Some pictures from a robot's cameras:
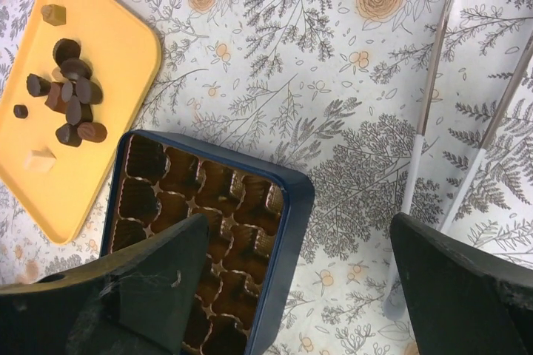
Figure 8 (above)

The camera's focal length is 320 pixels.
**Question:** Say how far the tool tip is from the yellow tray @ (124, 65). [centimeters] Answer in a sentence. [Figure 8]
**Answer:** Measured at the fingertips, my distance to the yellow tray @ (124, 65) is 33.4 cm.

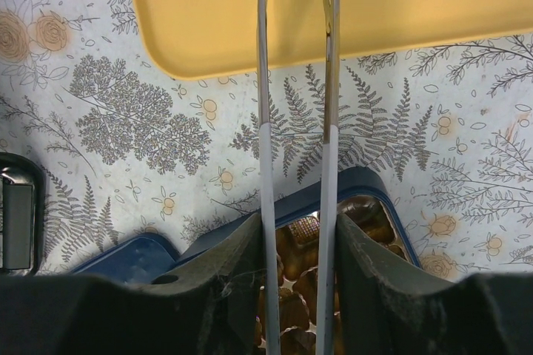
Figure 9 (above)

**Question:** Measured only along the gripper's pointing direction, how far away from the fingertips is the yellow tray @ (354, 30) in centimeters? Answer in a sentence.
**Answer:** To be level with the yellow tray @ (354, 30), the gripper must still advance 14.6 cm.

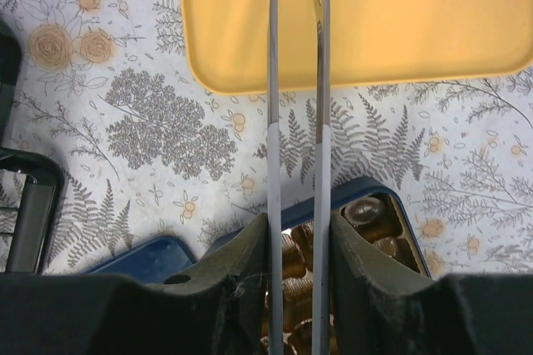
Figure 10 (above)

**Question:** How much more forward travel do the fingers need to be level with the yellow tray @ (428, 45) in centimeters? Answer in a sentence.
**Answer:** The forward offset of the yellow tray @ (428, 45) from the gripper's fingertips along the approach axis is 19.3 cm.

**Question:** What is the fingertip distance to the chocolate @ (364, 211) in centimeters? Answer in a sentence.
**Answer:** The distance separating the chocolate @ (364, 211) from the fingertips is 14.1 cm.

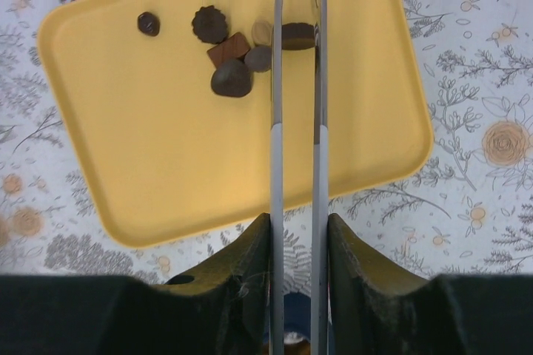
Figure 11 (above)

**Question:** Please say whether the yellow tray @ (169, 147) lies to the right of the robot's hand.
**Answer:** No

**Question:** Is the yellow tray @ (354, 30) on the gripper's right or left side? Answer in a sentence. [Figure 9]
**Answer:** The yellow tray @ (354, 30) is positioned to the gripper's right.

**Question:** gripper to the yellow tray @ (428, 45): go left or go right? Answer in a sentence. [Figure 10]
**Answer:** The side of the gripper that the yellow tray @ (428, 45) is on is the right.

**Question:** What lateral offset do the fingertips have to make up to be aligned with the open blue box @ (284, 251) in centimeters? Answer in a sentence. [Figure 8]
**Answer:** In the left-right direction, the open blue box @ (284, 251) is displaced from the claw by 1.2 cm left.

